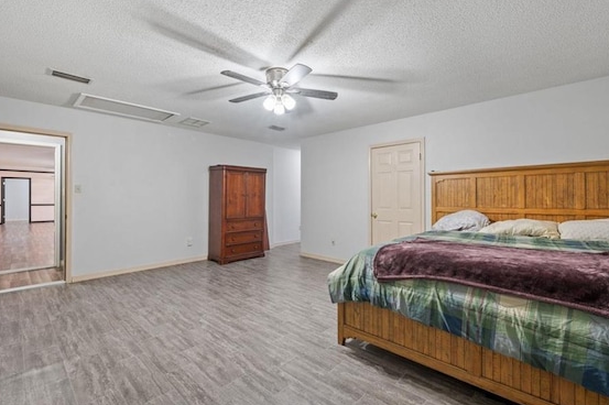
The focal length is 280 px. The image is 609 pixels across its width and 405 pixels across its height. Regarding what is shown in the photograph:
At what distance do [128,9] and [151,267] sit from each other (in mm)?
4066

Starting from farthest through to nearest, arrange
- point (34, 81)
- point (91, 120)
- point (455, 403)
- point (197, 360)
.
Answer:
1. point (91, 120)
2. point (34, 81)
3. point (197, 360)
4. point (455, 403)

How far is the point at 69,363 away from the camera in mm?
2148

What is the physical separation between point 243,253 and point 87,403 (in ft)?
12.5

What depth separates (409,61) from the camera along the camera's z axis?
2554 millimetres

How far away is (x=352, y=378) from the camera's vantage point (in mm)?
1967

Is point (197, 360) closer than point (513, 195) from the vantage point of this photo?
Yes

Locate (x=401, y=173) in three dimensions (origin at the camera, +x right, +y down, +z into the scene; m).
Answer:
(1.55, -0.48, 4.51)

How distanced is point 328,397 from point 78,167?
449cm

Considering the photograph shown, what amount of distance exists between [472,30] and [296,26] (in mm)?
1317

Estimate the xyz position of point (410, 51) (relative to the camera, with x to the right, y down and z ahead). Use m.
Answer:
(0.90, -1.30, 2.37)

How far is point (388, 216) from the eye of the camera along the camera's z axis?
15.3ft

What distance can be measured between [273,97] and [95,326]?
2766 mm

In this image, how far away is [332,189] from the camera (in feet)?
18.1

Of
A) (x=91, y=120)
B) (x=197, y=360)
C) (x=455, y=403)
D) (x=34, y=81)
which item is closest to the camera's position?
(x=455, y=403)

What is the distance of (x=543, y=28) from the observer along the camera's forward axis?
80.0 inches

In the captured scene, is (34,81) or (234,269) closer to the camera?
(34,81)

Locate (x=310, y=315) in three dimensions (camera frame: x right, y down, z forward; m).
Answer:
(0.06, 1.16, 2.98)

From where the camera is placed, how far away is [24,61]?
258 cm

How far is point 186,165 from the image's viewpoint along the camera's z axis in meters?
5.30

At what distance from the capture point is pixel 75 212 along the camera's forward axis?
4122 millimetres

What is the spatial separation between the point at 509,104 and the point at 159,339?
462 cm

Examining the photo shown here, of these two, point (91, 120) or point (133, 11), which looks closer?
point (133, 11)
